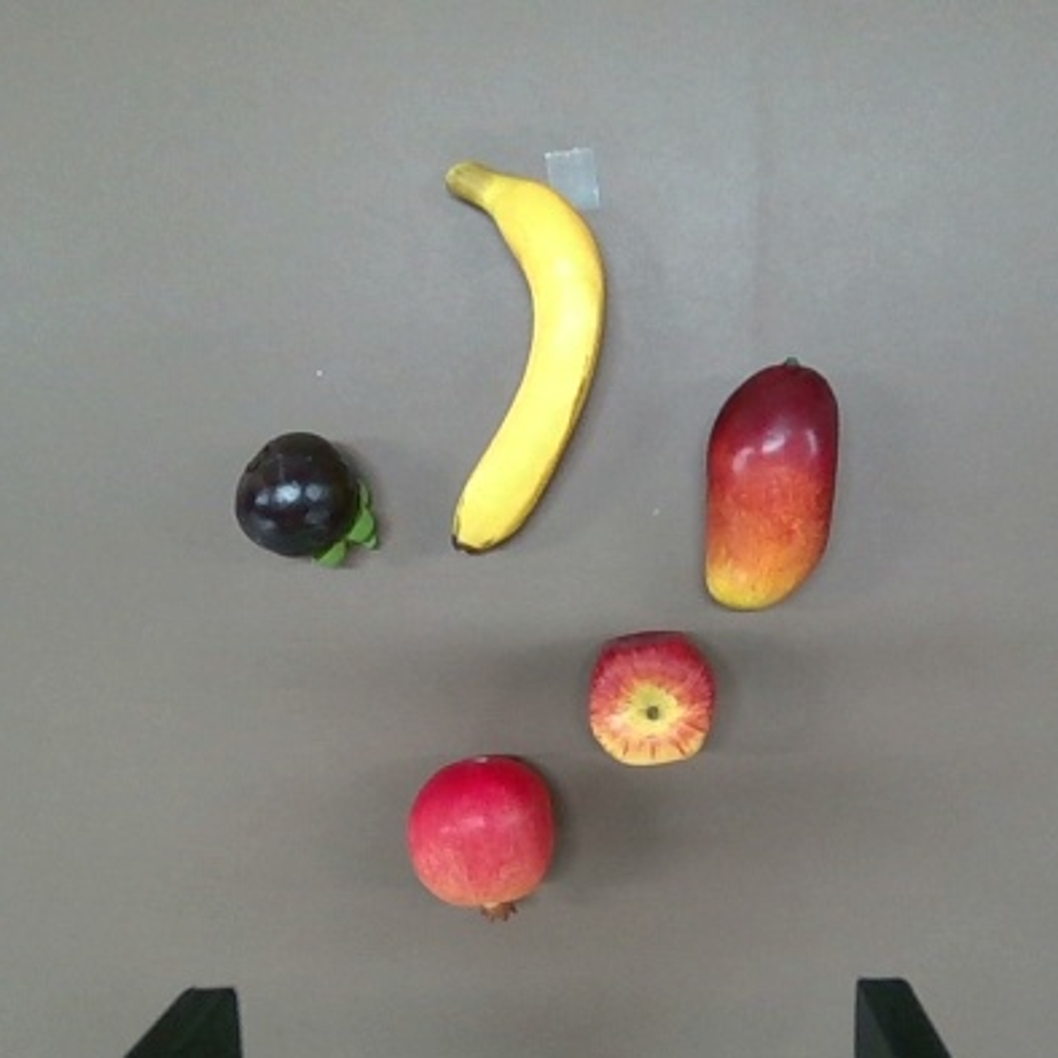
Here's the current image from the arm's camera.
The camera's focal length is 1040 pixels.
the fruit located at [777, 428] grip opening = 60 mm
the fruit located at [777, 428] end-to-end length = 116 mm
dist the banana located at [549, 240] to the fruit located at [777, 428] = 141 mm
